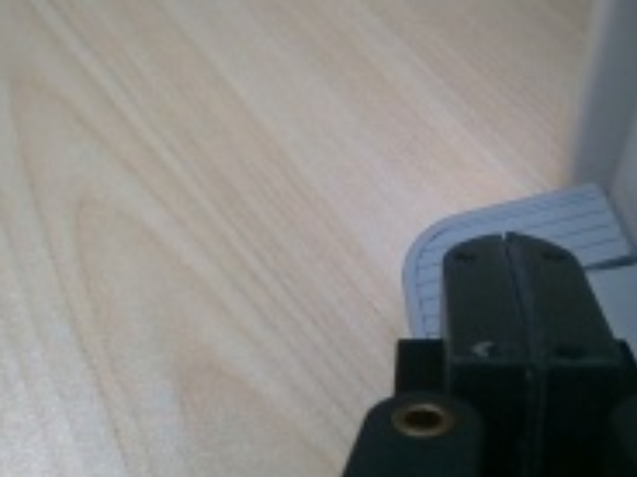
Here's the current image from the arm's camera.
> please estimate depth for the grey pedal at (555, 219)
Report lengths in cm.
11.8
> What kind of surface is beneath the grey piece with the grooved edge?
A pale wood-grain surface
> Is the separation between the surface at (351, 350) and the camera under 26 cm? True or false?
true
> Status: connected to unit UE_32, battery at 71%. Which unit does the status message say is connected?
UE_32
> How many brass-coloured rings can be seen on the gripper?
There is one brass-coloured ring.
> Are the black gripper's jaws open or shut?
Shut
